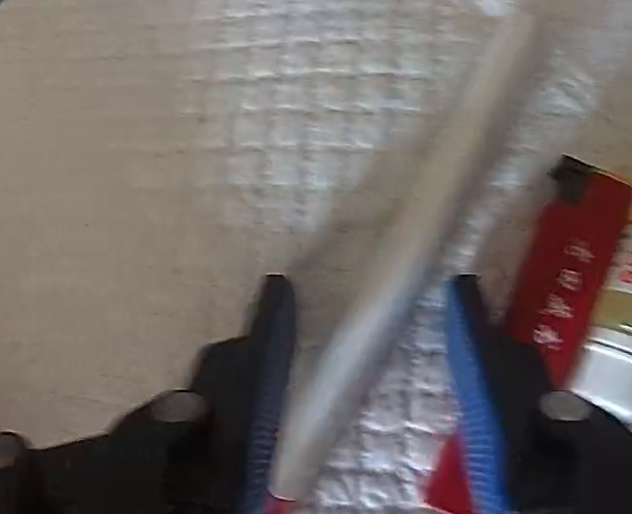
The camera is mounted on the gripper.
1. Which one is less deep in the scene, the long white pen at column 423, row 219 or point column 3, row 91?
the long white pen at column 423, row 219
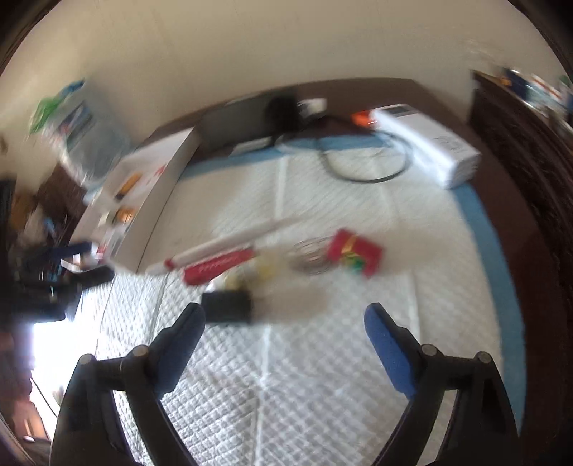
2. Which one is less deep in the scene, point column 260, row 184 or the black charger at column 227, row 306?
the black charger at column 227, row 306
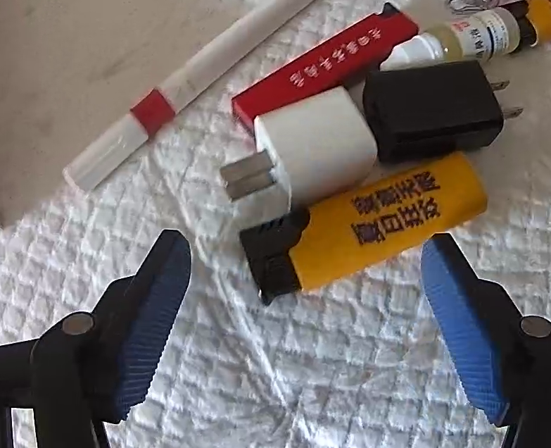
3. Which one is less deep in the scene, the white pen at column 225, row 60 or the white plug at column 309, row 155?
the white plug
